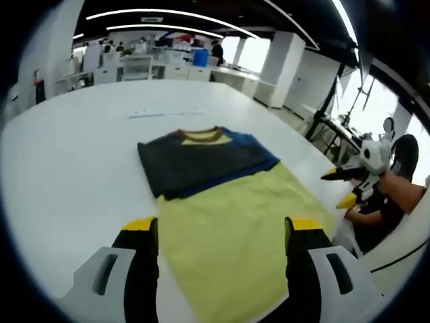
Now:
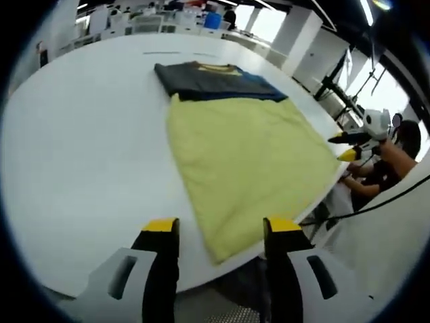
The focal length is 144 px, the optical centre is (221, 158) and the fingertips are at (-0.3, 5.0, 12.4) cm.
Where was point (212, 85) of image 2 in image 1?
[200, 172]
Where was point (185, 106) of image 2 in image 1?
[172, 209]
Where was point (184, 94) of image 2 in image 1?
[170, 193]
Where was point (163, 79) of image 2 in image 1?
[147, 169]
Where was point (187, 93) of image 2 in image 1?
[174, 192]
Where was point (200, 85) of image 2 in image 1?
[186, 176]
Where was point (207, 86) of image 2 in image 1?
[193, 175]
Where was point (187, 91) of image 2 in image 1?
[173, 190]
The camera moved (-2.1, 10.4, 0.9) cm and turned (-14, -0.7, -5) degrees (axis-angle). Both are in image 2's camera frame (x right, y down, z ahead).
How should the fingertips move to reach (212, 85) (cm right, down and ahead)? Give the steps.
In image 1: (200, 172)
Lens distortion: too large to triangulate
Depth ≈ 27.4 cm
Right of the camera ≈ -1.7 cm
Down from the camera ≈ -15.4 cm
Offset = (right, down, depth) - fingertips = (-1.7, -15.4, 27.4) - (-0.3, 5.0, 12.4) = (-1.4, -20.4, 15.0) cm
Is that point where the fingertips would close? no
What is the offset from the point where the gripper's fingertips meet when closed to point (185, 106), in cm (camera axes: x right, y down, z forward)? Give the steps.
In image 1: (172, 209)
Lens distortion: too large to triangulate
Depth ≈ 21.5 cm
Right of the camera ≈ -5.6 cm
Down from the camera ≈ -8.3 cm
Offset = (right, down, depth) - fingertips = (-5.6, -8.3, 21.5) - (-0.3, 5.0, 12.4) = (-5.3, -13.3, 9.1) cm
Is that point where the fingertips would close? no
